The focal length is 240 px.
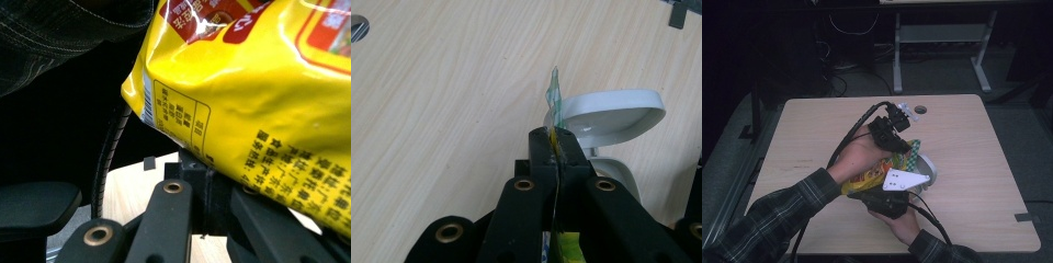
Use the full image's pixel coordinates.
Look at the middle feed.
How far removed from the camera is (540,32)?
0.35 meters

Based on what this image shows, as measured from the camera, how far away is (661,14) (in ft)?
1.19

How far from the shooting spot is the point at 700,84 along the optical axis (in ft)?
1.09

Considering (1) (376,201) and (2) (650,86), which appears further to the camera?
(2) (650,86)

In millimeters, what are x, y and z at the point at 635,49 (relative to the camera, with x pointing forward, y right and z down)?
(345, 160, -119)

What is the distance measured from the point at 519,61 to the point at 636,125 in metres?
0.21

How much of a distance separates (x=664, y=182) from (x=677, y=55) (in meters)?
0.19

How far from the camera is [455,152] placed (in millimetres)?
301

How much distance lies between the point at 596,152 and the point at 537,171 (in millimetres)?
131

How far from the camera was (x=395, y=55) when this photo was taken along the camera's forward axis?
33.8cm

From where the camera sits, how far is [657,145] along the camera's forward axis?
0.31 m

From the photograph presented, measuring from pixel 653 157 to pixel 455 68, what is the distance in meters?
0.29

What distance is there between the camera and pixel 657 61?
13.40 inches

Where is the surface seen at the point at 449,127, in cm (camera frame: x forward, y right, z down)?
(31.0, -10.0, -0.5)

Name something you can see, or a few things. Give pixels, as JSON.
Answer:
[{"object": "bowl", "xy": [609, 112]}]

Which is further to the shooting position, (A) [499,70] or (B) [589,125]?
(A) [499,70]

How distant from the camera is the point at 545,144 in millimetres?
98

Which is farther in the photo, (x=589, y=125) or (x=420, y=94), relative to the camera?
(x=420, y=94)
